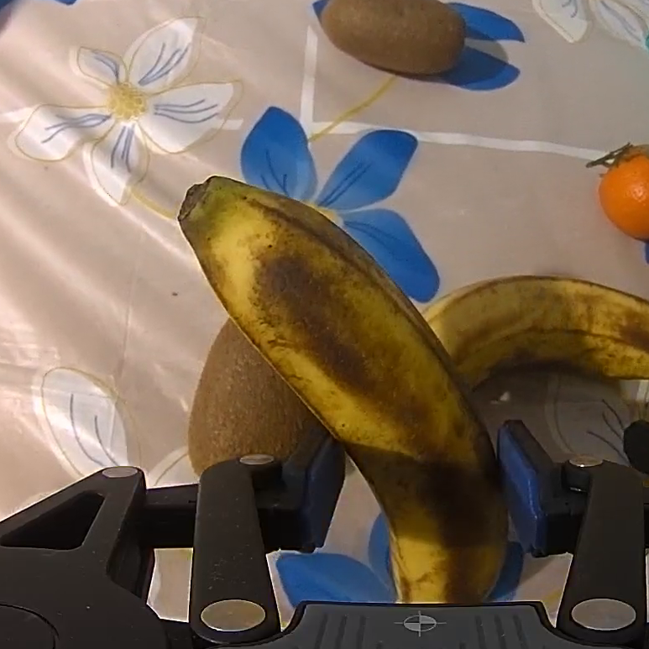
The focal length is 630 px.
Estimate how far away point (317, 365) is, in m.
0.119
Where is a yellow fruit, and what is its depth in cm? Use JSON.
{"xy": [329, 320], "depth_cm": 11.9}
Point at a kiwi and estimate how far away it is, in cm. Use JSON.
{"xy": [395, 28], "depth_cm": 26.6}
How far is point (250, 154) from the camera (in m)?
0.264
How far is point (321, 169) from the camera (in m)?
0.268
